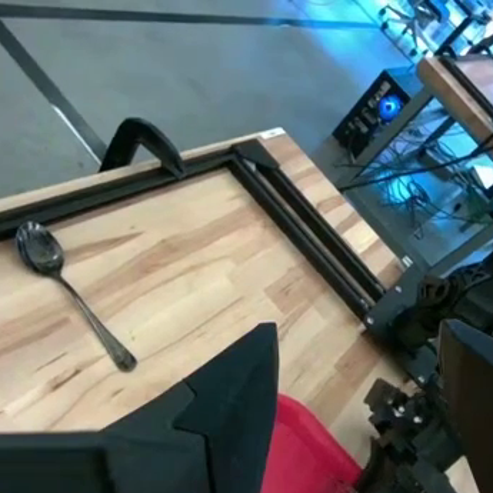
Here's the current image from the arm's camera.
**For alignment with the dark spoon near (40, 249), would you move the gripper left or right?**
Left

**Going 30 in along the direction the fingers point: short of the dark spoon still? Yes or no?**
No

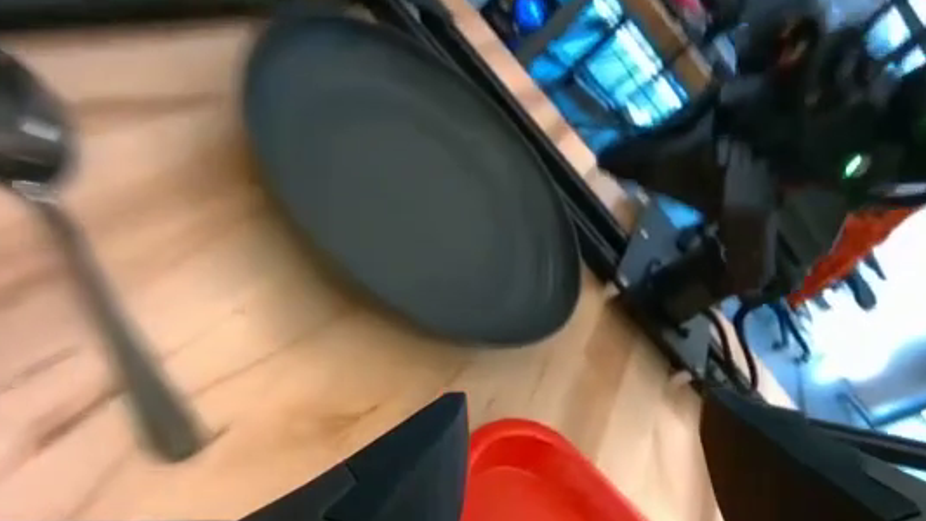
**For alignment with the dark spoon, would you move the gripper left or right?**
Left

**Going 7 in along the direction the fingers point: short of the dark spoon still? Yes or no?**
No

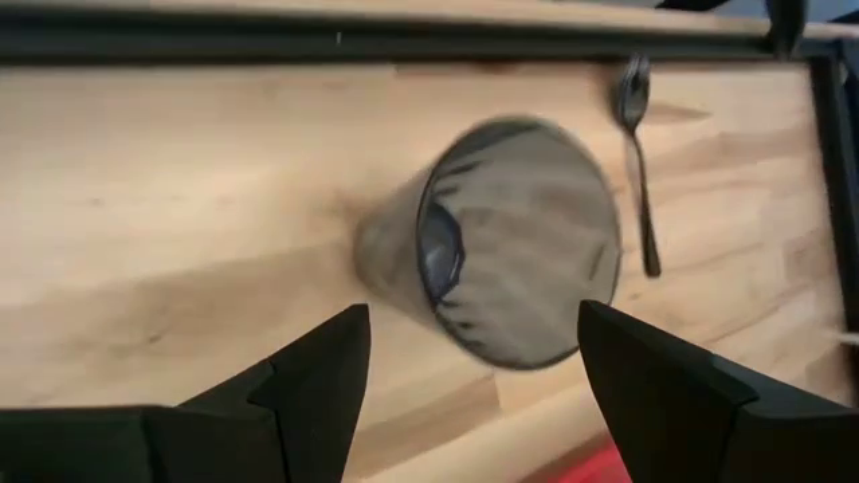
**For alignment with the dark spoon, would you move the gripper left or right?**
Right

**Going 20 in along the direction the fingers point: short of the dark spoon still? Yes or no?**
No

